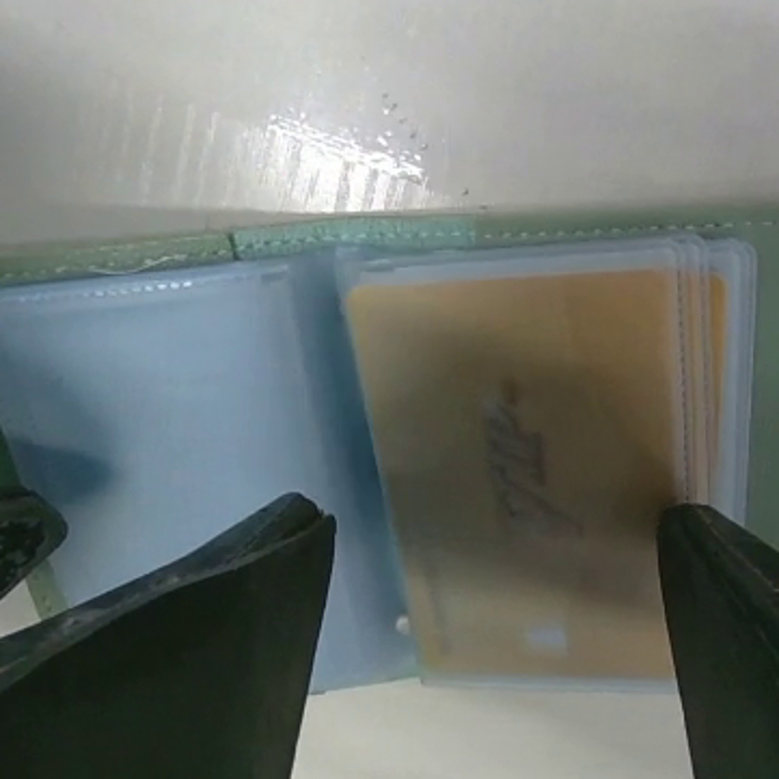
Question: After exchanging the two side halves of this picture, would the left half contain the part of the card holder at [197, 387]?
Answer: no

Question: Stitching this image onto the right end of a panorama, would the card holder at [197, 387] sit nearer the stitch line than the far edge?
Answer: yes

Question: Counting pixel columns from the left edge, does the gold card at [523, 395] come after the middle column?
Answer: yes

